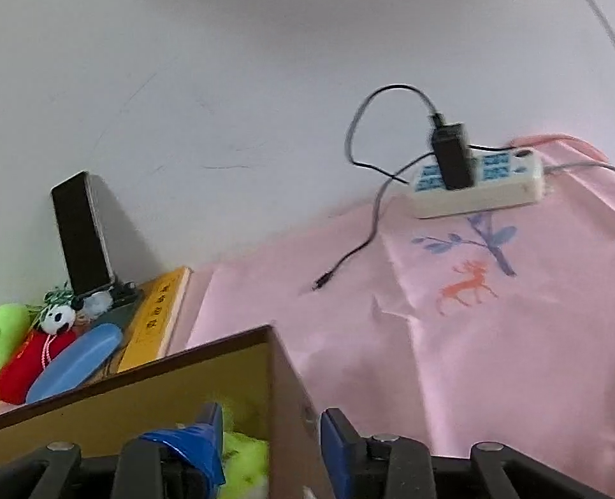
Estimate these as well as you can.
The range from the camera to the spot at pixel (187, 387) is 30.2 centimetres.
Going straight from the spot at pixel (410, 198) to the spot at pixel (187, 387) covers 35.9 centimetres.
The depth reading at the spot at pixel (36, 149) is 58.0 centimetres.
